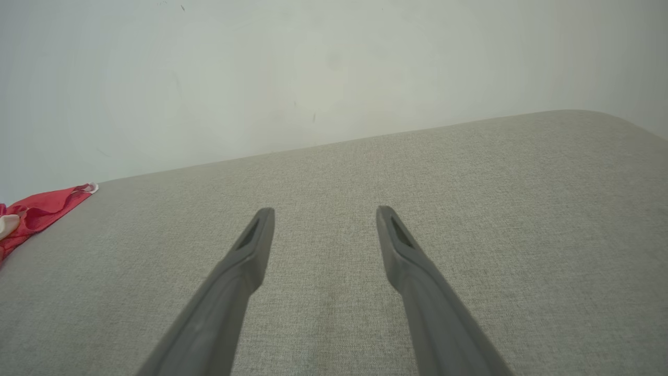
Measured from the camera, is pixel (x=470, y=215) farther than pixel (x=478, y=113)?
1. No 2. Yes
1
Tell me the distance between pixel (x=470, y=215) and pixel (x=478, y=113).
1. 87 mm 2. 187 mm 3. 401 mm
3
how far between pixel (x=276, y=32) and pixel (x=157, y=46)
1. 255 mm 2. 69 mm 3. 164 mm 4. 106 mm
1
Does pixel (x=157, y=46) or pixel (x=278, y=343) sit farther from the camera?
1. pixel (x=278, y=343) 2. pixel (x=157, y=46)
2
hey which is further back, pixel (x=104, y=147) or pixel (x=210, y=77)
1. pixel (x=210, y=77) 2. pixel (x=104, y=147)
2
